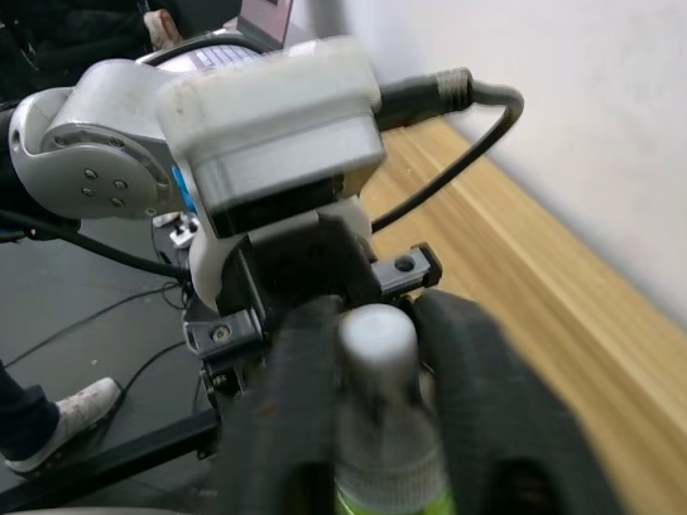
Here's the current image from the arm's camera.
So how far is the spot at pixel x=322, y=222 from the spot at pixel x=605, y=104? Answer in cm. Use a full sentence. The straight-line distance between the spot at pixel x=322, y=222 and the spot at pixel x=605, y=104 is 31.2 centimetres.
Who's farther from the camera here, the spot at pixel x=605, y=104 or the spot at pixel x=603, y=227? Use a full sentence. In terms of distance to the camera, between the spot at pixel x=605, y=104 and the spot at pixel x=603, y=227 the larger belongs to the spot at pixel x=603, y=227.
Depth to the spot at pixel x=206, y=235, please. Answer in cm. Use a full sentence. From where the picture was taken, the spot at pixel x=206, y=235 is about 13.8 centimetres away.
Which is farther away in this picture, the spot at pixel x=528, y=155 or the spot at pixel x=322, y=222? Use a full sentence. Between the spot at pixel x=528, y=155 and the spot at pixel x=322, y=222, the greater distance from the camera belongs to the spot at pixel x=528, y=155.
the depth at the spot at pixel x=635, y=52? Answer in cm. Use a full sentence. The estimated depth of the spot at pixel x=635, y=52 from the camera is 31.1 centimetres.
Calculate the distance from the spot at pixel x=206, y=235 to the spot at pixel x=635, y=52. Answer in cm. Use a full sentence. In the real scene, the spot at pixel x=206, y=235 and the spot at pixel x=635, y=52 are separated by 31.0 centimetres, point to point.
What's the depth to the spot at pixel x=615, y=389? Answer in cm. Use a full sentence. The spot at pixel x=615, y=389 appears at a camera distance of 30.7 centimetres.
